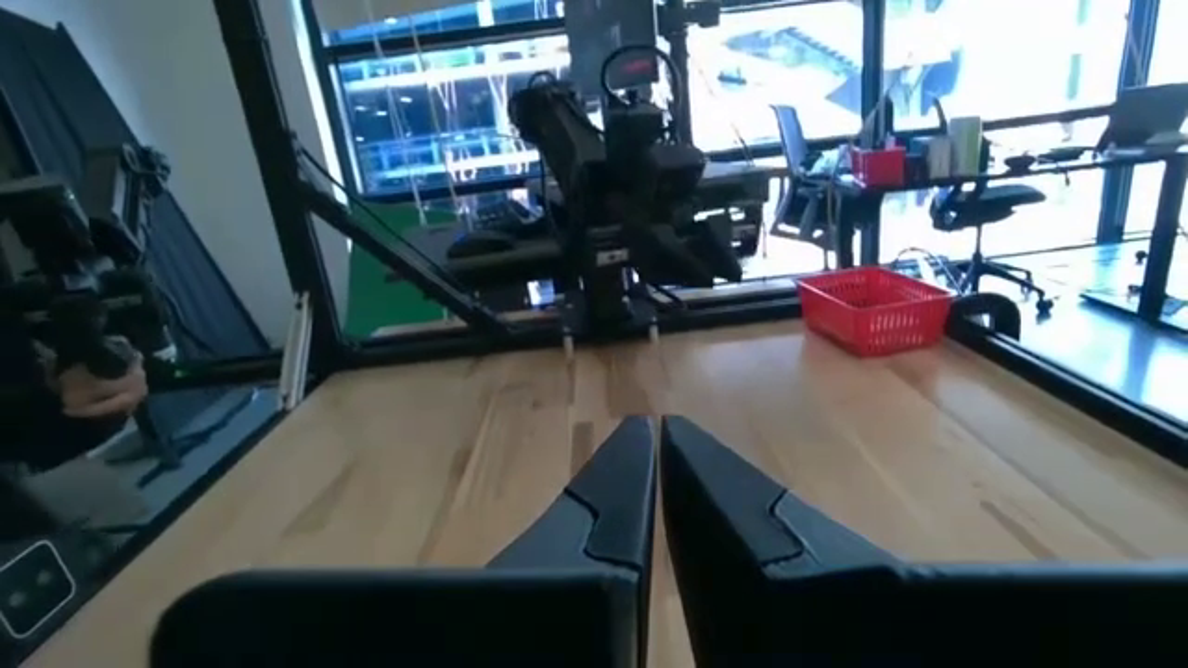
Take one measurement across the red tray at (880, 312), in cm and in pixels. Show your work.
Real span ≈ 15.0 cm
Edges: (804, 311), (947, 311)
Span in the image = 947 - 804 = 143 px
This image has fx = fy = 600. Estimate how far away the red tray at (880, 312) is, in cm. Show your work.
Depth = focal length × real span / span in the image = 600 × 15.0 / 143 = 62.9 cm
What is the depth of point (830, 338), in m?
0.68
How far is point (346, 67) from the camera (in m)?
2.67
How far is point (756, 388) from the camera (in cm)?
58.3
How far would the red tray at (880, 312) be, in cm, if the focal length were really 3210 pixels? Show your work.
Depth = focal length × real span / span in the image = 3210 × 15.0 / 143 = 336.7 cm
